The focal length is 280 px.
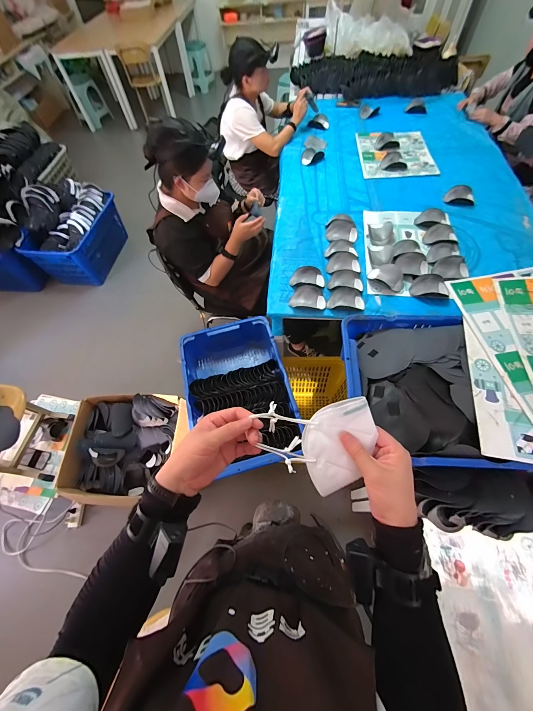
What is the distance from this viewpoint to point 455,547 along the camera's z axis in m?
0.706

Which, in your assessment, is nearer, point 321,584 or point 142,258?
point 321,584

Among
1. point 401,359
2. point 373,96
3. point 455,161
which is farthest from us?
point 373,96

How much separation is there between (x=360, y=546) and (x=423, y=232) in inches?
53.08

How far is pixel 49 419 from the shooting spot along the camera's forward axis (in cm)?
142.9

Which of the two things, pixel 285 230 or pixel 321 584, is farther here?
pixel 285 230

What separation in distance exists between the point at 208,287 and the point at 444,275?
1035 millimetres

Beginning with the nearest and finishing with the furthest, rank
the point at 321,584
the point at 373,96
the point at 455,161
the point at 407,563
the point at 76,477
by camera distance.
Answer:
the point at 407,563 → the point at 321,584 → the point at 76,477 → the point at 455,161 → the point at 373,96

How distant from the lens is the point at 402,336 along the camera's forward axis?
0.857 metres

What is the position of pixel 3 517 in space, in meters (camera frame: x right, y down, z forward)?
(-1.346, 0.830, 1.425)

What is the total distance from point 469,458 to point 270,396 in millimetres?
699

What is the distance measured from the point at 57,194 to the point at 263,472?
2.573 metres

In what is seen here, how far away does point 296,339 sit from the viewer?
1.766 metres

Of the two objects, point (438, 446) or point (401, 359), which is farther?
point (401, 359)

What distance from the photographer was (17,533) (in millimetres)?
1414

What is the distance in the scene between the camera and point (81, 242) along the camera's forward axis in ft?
6.642

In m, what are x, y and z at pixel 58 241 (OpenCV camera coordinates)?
(-1.605, -0.880, 2.150)

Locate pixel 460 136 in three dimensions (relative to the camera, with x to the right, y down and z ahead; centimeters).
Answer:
(114.6, -129.8, 164.8)

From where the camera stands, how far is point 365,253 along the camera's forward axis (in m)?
1.217

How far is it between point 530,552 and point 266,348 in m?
1.119

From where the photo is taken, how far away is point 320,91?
2128mm

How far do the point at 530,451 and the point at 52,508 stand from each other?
6.333ft

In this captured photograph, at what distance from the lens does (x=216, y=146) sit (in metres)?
1.027
